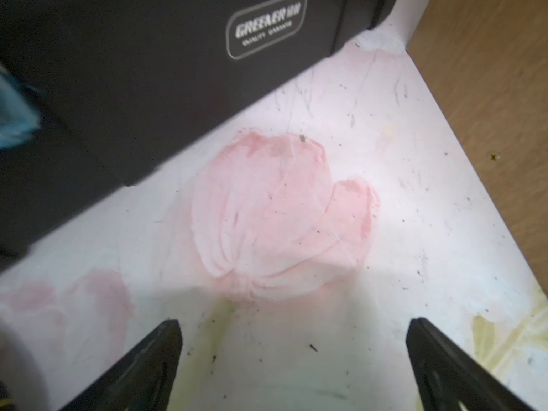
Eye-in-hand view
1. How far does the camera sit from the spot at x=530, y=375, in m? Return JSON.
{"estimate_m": 0.109}
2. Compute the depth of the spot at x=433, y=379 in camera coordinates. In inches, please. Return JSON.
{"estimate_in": 3.1}
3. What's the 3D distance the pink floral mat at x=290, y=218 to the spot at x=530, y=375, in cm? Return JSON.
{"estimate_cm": 14.0}
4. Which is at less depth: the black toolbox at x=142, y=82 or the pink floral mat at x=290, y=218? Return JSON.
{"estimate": "black toolbox"}
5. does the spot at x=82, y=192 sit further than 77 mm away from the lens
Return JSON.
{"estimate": true}
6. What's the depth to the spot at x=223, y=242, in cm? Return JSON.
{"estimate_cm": 13.4}
